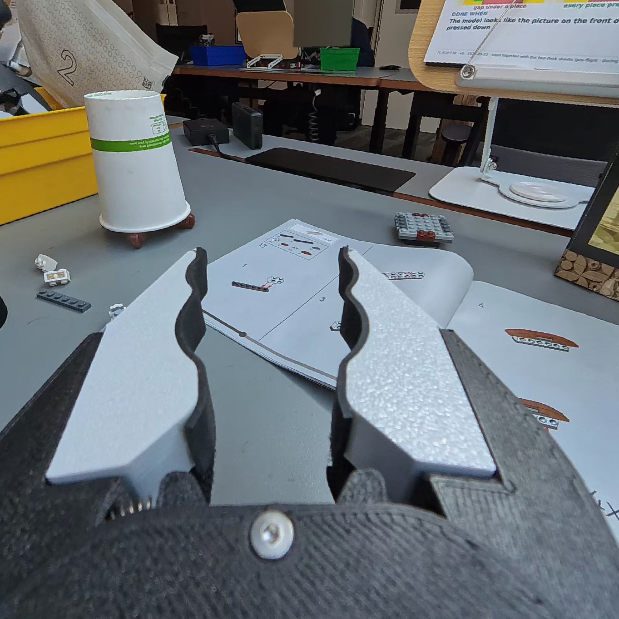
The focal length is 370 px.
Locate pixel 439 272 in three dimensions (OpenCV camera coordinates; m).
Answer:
(0.098, -0.031, 0.291)

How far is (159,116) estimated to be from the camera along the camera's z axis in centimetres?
29.3

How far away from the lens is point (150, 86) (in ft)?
1.35

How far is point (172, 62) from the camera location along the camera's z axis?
39.6 cm

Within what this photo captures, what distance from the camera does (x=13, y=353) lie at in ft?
0.72

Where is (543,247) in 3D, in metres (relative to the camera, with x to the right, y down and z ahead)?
(0.223, -0.063, 0.371)

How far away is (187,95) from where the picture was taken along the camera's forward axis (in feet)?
7.18

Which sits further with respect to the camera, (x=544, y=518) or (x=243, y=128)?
(x=243, y=128)

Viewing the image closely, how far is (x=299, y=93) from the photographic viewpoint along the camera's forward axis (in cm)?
176.6

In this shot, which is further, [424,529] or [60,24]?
[60,24]

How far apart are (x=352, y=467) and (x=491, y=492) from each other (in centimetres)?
12.5

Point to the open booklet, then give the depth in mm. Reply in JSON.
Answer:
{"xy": [314, 268], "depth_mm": 319}

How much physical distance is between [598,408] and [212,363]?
0.22 meters

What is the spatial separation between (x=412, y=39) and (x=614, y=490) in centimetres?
43.2

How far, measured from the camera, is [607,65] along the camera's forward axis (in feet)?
1.06

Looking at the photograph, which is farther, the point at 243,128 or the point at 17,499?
the point at 243,128

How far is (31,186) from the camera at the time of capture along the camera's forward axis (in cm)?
35.7

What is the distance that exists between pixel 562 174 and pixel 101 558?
139.6 centimetres
